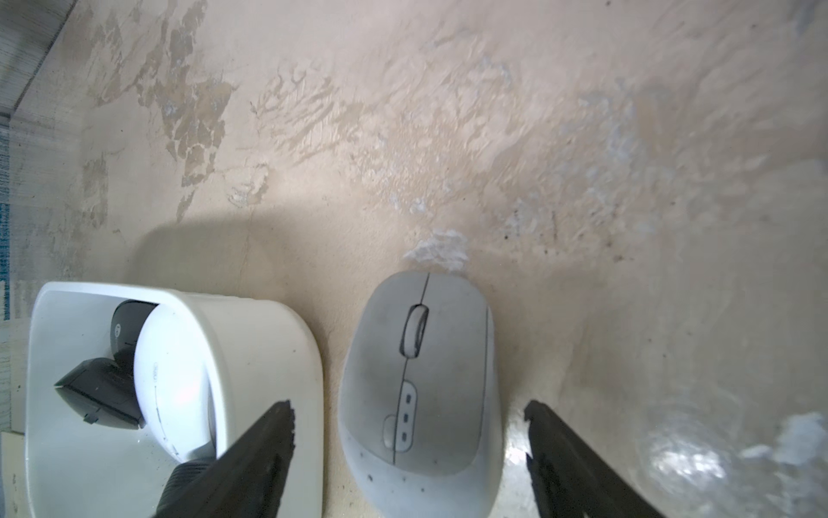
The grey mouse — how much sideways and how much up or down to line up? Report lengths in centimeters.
right 0.4cm; up 0.2cm
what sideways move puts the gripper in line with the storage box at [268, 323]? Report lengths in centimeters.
left 7.1cm
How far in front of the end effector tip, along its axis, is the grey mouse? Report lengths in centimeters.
1.3cm
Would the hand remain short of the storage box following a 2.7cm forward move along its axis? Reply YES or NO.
YES
